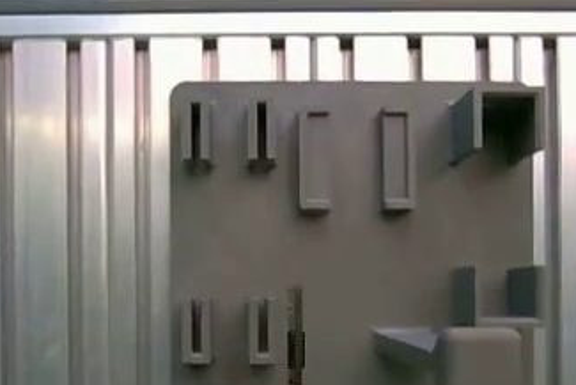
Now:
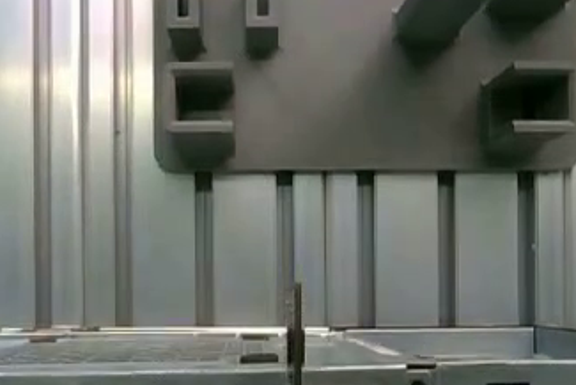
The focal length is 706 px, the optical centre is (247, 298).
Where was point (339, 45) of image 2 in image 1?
[328, 356]
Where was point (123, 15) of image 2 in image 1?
[145, 326]
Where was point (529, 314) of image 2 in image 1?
out of view
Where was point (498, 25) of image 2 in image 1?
hidden
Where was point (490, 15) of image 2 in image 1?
hidden
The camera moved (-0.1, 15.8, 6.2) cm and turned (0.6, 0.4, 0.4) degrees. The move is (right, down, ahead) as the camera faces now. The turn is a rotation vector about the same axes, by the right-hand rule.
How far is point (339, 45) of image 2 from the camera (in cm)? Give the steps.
Same point in image 1: (328, 356)
Lens distortion: small
With the camera's turn undone = (328, 356) rotated by (-0.6, -0.4, -0.4) degrees = (324, 363)
Disparity in y = 363 − 45 = 318 px
Pixels from centre = 363 − 298 = 65 px
Depth = (focal length × move down − pixels from centre × move ahead) ÷ disparity = (706 × 15.8 − 65 × 6.2) ÷ 318 = (11154.8 − 403) ÷ 318 = 10751.8 ÷ 318 = 33.8 cm
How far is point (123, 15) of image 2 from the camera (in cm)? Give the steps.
Same point in image 1: (145, 326)
Lens distortion: small
With the camera's turn undone = (145, 326) rotated by (-0.6, -0.4, -0.4) degrees = (140, 334)
Disparity in y = 334 − 15 = 319 px
Pixels from centre = 334 − 298 = 36 px
Depth = (focal length × move down − pixels from centre × move ahead) ÷ disparity = (706 × 15.8 − 36 × 6.2) ÷ 319 = (11154.8 − 223.2) ÷ 319 = 10931.6 ÷ 319 = 34.3 cm
